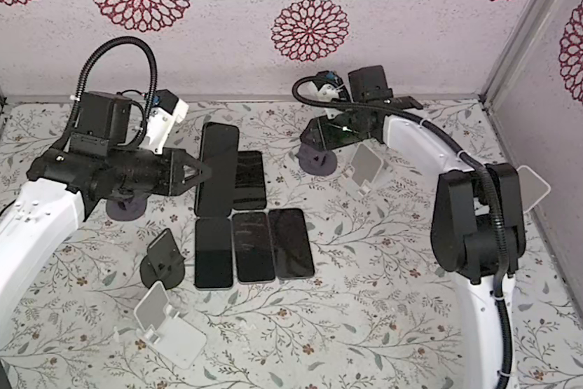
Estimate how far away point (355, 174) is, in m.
1.072
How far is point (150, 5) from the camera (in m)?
1.096
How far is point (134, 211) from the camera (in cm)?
100.8
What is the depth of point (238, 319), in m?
0.903
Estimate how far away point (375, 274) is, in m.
0.954
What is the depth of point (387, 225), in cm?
102.8
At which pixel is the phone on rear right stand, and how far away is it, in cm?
(250, 230), 100.7 cm
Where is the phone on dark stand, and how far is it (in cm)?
(213, 233), 99.7 cm
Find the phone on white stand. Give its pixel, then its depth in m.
(245, 167), 1.103 m
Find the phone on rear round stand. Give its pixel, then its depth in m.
(289, 230), 1.014 m
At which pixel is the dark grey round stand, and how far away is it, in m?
(165, 263), 0.912 m
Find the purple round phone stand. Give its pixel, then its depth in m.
(125, 209), 1.009 m
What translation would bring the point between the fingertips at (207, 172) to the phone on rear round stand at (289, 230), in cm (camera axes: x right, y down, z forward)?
15.5, 12.3, 21.6
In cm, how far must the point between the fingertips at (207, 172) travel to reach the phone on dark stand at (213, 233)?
23.6
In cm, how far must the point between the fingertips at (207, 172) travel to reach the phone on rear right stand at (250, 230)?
25.5
